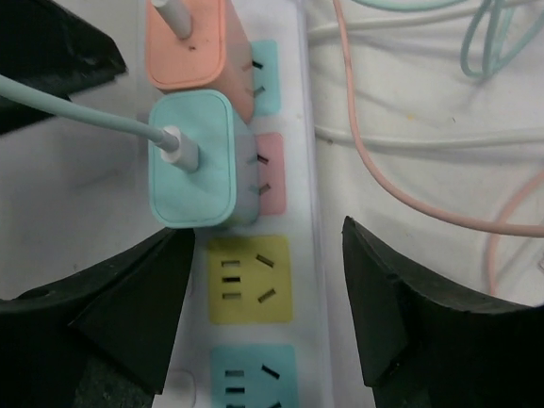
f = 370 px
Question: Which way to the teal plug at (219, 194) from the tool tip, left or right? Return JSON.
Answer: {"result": "left"}

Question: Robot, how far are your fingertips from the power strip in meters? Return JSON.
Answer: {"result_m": 0.045}

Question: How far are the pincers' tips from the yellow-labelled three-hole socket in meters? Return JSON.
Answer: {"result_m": 0.017}

